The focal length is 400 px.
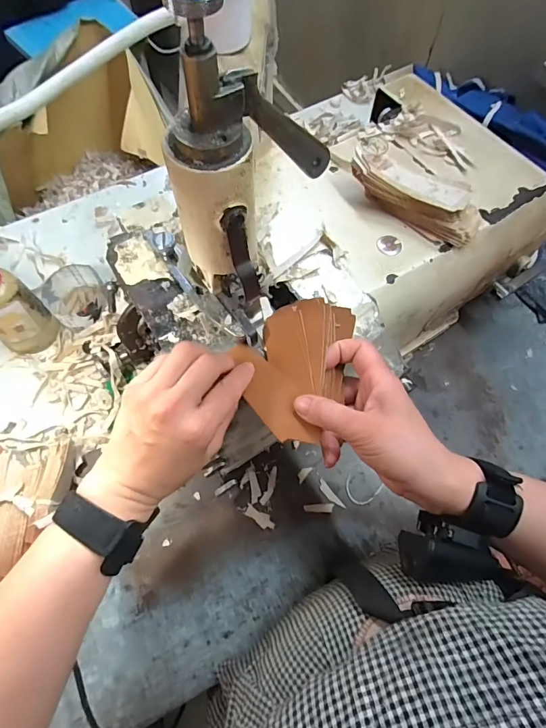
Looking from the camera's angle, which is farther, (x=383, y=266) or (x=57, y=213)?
(x=57, y=213)

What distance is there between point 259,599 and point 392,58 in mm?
894

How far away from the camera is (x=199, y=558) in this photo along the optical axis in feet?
1.343

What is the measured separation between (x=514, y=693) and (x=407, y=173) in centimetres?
39.8

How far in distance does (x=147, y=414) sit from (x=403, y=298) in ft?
0.864

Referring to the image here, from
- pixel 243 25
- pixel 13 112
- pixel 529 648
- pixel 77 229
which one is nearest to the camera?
pixel 529 648

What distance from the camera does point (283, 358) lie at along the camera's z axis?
1.087ft

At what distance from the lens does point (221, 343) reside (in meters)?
0.349

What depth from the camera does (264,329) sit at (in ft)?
1.150

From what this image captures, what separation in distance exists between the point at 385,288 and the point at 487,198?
6.75 inches

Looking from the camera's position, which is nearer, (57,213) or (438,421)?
(438,421)

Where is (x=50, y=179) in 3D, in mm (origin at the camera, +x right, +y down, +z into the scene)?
(-607, -504, 1100)

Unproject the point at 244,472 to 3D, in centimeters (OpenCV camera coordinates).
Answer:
(-3.1, 11.9, 44.1)

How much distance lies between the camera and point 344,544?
0.417m

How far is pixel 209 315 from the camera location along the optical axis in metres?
0.348

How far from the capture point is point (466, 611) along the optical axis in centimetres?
20.9

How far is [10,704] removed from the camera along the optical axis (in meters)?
0.212

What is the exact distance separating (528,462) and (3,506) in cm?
54.5

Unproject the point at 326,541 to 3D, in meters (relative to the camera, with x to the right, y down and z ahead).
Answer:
(0.055, 0.184, 0.419)

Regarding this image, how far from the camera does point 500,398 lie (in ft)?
1.577

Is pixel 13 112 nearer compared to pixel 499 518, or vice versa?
pixel 13 112

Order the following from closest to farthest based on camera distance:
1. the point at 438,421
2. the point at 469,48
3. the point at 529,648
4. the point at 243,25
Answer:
the point at 529,648, the point at 243,25, the point at 438,421, the point at 469,48

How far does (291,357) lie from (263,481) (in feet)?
0.575
